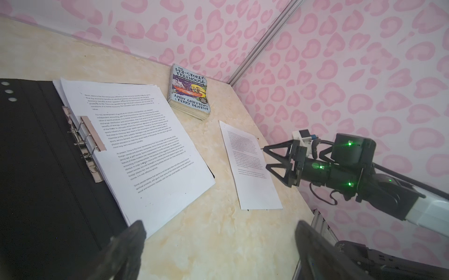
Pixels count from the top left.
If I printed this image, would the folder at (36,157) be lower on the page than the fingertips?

no

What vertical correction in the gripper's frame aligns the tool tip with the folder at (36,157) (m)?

down: 0.030 m

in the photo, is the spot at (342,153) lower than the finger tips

no

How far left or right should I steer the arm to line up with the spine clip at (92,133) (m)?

left: 0.204 m

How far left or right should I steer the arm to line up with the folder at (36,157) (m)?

left: 0.250 m

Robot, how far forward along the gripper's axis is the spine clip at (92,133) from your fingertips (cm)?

17.6 cm

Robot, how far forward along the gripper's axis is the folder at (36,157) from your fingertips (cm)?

12.5 cm

